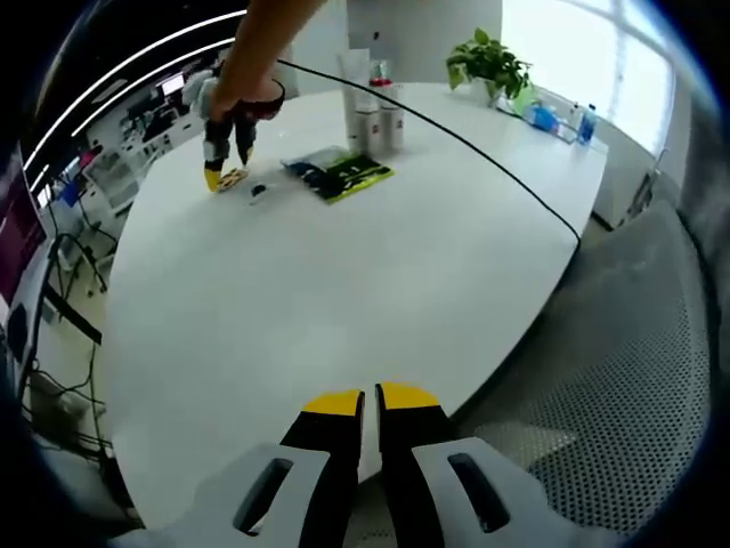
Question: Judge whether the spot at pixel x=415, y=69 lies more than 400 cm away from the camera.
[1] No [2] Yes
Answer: 1

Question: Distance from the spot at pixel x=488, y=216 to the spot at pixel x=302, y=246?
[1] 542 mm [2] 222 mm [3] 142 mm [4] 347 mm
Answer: 2

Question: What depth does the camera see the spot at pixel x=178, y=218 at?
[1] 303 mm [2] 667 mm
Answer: 1

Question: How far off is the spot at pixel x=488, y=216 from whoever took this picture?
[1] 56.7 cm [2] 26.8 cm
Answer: 2

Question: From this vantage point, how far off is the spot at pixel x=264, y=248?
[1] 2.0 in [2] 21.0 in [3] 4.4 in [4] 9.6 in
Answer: 4

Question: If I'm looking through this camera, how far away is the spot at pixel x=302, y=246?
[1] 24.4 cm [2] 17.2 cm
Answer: 1

